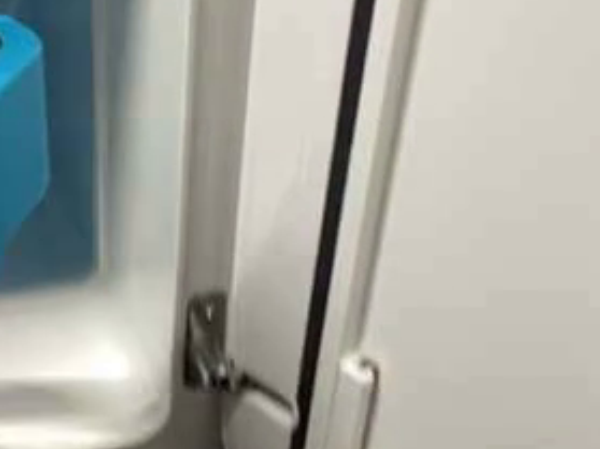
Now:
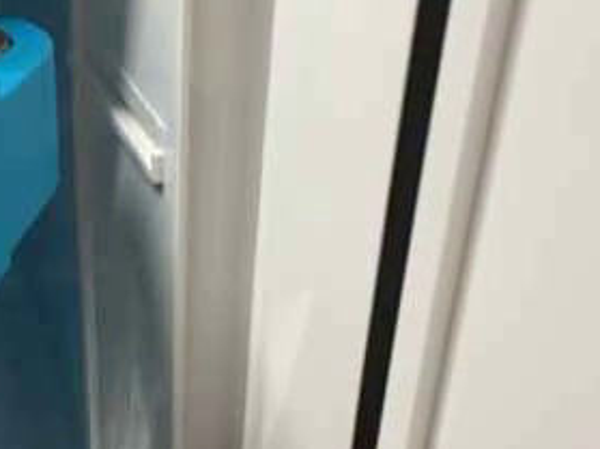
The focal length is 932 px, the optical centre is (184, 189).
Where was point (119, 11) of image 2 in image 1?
out of view
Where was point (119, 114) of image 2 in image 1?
out of view
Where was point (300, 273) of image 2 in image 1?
out of view
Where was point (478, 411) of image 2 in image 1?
[443, 62]
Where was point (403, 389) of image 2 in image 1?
[380, 51]
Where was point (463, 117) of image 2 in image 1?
out of view
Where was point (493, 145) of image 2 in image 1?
out of view
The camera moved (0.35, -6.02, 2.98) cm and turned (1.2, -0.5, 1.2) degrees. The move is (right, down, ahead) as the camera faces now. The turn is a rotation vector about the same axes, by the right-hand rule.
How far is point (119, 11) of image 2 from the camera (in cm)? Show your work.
In image 1: out of view, so can't triangulate
Depth ≈ 19.8 cm
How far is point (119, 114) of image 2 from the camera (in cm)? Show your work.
In image 1: out of view, so can't triangulate
Depth ≈ 20.9 cm
